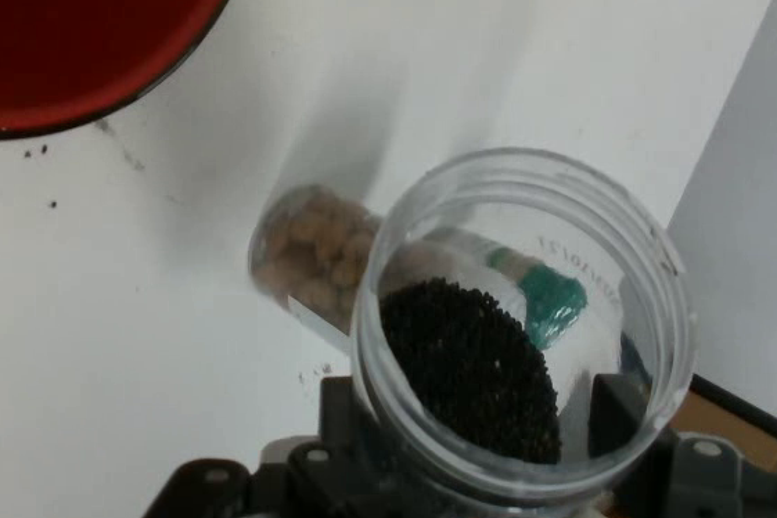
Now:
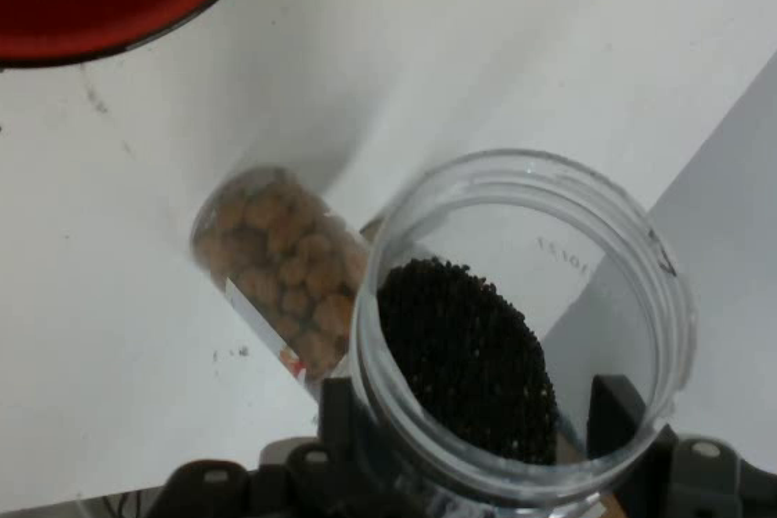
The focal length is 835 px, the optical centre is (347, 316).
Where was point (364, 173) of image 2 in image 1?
[398, 173]
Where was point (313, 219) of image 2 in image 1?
[354, 224]
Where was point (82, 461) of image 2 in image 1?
hidden
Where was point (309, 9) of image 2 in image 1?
[305, 30]
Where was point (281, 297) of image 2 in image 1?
[339, 298]
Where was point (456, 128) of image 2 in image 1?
[477, 110]
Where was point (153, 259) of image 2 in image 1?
[218, 295]
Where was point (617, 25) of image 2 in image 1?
out of view
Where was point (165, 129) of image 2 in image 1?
[200, 171]
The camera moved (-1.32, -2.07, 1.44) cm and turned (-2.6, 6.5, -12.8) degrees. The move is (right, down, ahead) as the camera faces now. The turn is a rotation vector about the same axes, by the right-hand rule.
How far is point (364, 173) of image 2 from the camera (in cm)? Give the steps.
In image 1: (398, 173)
Lens distortion: small
With the camera's turn undone = (398, 173) rotated by (2.6, -6.5, 12.8) degrees = (339, 139)
Shift in y = 139 - 173 = -34 px
Pixels from centre = 139 - 316 = -177 px
Depth = (focal length * move down - pixels from centre * move ahead) / shift = (835 * (-2.07) - (-177) * 1.44) / (-34) = (-1728.45 - (-254.88)) / (-34) = -1473.57 / (-34) = 43.3 cm
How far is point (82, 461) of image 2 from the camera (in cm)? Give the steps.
In image 1: hidden, so can't triangulate
Depth: about 43.9 cm
